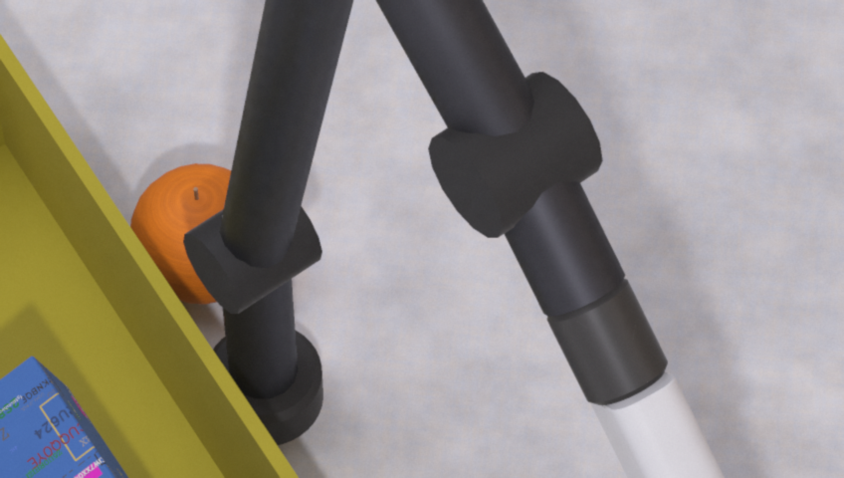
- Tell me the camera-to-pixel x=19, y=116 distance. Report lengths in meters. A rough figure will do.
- roughly 1.9 m
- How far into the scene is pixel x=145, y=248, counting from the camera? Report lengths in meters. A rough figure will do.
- roughly 1.9 m
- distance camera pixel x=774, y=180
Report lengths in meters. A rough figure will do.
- roughly 2.0 m
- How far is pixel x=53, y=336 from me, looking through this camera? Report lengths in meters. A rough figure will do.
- roughly 2.0 m
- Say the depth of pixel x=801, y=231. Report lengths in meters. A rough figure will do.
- roughly 2.0 m
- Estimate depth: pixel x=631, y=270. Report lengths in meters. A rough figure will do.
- roughly 2.0 m
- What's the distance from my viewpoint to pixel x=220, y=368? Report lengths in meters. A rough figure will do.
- roughly 1.8 m
